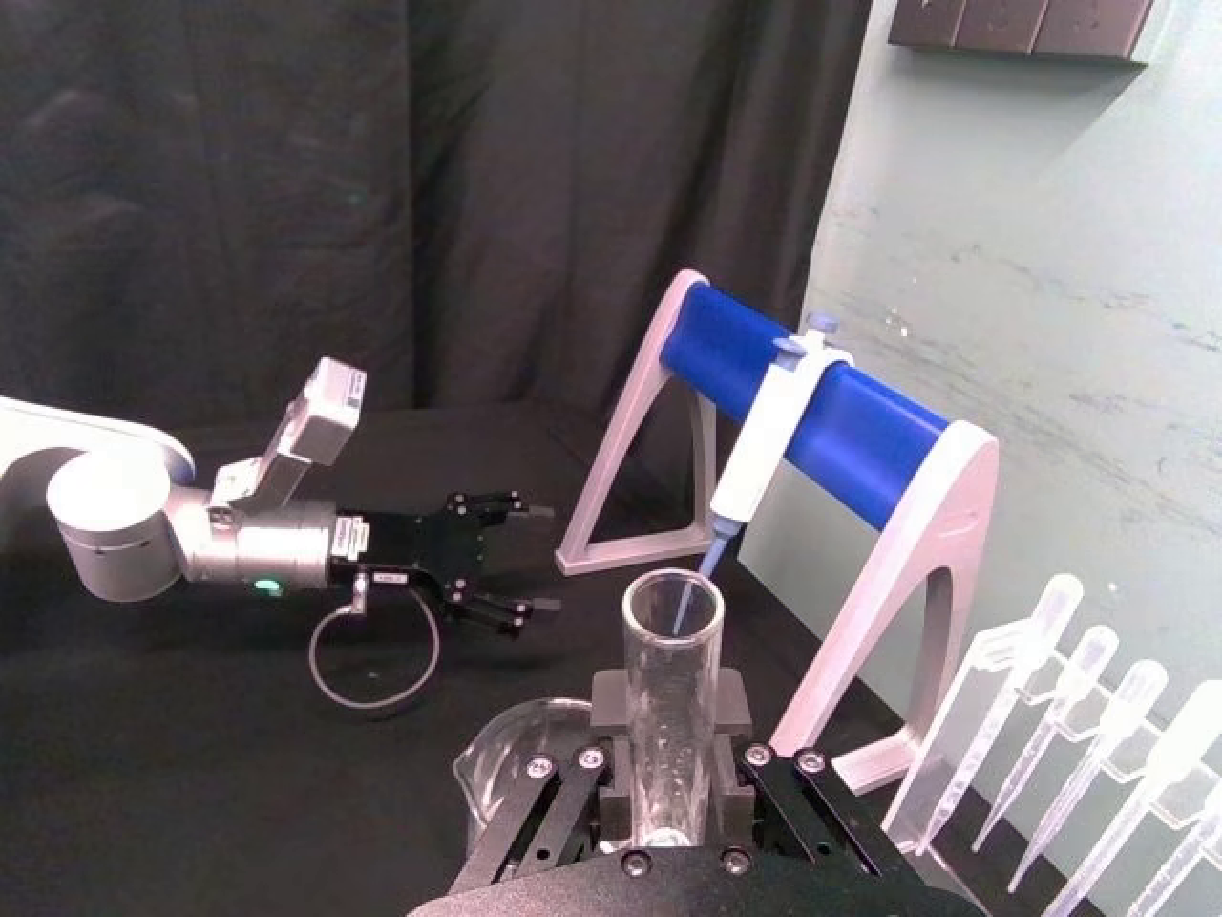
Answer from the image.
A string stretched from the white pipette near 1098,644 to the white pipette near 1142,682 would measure 2 cm.
